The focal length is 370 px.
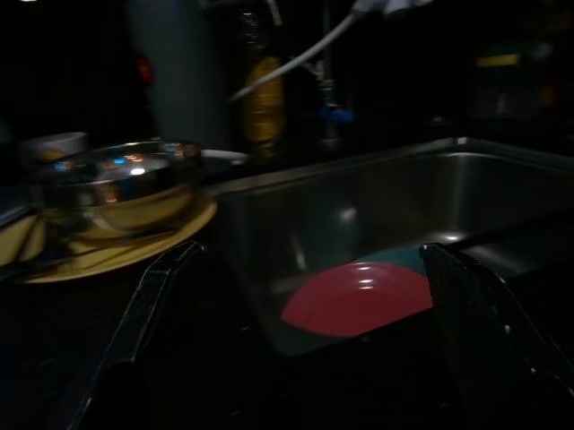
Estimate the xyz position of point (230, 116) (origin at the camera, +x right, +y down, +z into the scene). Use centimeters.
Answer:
(-9.1, -14.3, 55.7)

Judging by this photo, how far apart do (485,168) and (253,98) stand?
0.41 m

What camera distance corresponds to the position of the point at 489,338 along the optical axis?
0.07m

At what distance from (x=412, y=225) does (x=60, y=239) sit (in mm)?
547

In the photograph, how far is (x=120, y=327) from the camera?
7.0cm

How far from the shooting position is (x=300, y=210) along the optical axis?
597 mm

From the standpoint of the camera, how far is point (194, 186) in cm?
37.0

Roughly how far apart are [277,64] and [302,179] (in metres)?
0.19

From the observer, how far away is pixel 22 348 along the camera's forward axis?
0.755 ft

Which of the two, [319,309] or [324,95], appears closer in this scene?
[319,309]

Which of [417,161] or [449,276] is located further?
[417,161]

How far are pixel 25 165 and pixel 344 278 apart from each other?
1.520ft

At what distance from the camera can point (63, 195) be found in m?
0.31

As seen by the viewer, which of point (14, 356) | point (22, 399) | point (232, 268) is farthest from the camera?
point (232, 268)

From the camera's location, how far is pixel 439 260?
0.10 m

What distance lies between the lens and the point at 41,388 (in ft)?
0.65

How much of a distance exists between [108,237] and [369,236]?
0.44m

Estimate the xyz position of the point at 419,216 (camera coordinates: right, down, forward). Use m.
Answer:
(0.236, 0.010, 0.670)

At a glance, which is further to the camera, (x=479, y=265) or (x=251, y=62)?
(x=251, y=62)

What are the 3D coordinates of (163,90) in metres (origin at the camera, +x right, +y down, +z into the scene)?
(-0.170, -0.162, 0.494)

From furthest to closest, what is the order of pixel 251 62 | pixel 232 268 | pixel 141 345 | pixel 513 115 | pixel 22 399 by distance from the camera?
pixel 513 115
pixel 251 62
pixel 232 268
pixel 22 399
pixel 141 345

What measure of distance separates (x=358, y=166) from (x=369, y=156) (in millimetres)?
34

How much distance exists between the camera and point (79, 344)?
228mm
